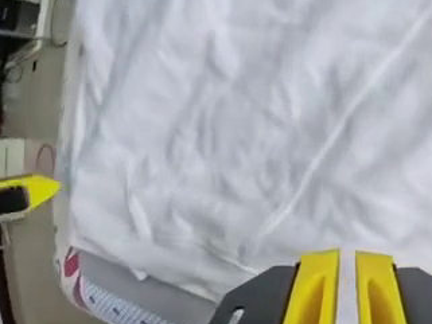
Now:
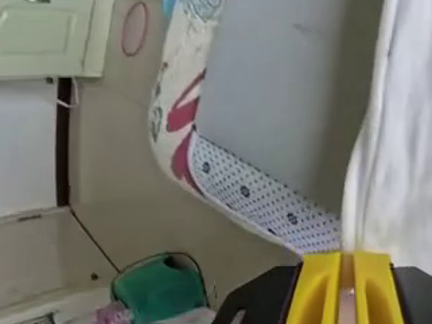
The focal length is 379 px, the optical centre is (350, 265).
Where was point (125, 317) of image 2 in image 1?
out of view
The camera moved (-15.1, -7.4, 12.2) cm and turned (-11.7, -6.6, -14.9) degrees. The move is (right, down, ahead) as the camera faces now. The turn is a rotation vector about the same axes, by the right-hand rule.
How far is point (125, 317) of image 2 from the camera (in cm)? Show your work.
Same point in image 1: out of view, so can't triangulate
Depth by eye ≈ 113.5 cm
